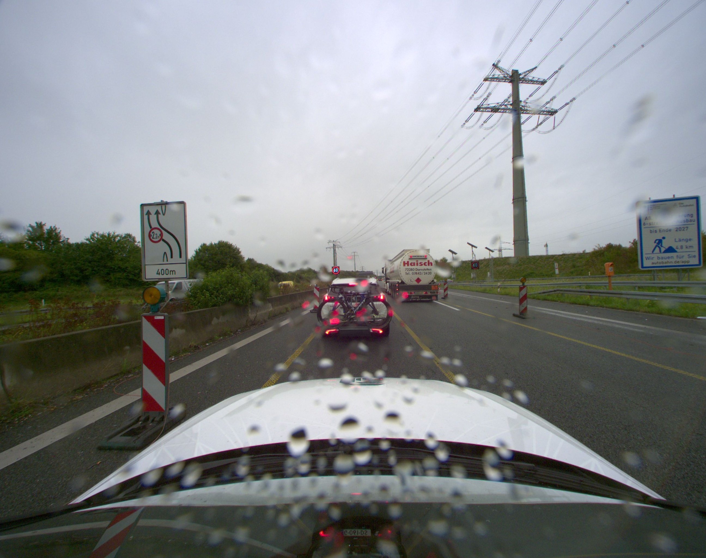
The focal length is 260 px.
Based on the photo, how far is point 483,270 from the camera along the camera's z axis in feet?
223

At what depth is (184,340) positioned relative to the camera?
2896 mm

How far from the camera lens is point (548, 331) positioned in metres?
7.13

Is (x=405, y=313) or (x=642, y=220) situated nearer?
(x=405, y=313)

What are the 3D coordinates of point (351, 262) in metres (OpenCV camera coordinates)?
(-0.15, -0.34, 6.08)

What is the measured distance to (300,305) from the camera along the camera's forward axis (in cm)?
1478

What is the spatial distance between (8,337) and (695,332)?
1379cm

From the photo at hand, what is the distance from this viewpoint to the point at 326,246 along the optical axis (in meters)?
12.7

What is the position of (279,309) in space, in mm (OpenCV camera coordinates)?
(-3456, 1390, 11668)

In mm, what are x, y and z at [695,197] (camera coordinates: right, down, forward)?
(19867, -4624, 15555)

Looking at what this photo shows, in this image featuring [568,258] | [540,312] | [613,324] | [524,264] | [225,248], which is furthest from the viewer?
[225,248]

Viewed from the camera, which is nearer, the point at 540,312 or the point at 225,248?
the point at 540,312

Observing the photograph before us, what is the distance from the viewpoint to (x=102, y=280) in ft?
152

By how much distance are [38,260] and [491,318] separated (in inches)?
2460

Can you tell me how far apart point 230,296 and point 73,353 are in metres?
4.02

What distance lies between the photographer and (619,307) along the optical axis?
38.6 feet

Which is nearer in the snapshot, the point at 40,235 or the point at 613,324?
the point at 613,324

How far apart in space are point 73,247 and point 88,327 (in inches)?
2289

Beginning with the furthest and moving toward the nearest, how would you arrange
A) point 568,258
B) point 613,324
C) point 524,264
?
point 524,264 > point 568,258 > point 613,324

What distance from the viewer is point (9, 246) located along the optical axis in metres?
41.4

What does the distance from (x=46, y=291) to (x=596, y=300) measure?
65019 mm

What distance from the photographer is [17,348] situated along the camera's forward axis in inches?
128

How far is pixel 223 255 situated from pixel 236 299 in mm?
67477
